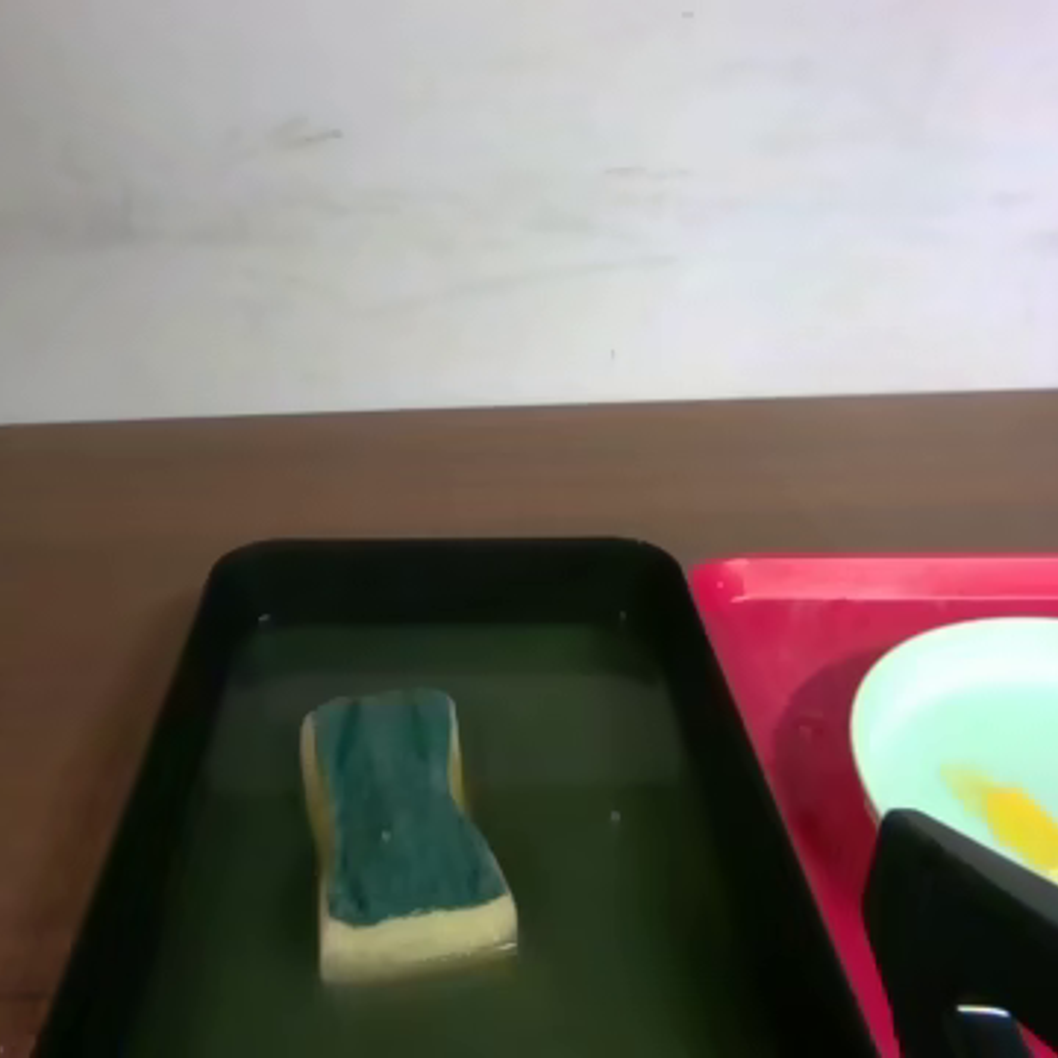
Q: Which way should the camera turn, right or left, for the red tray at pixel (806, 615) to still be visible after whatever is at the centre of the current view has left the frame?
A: Right
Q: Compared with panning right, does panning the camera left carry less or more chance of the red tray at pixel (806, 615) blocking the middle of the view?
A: Less
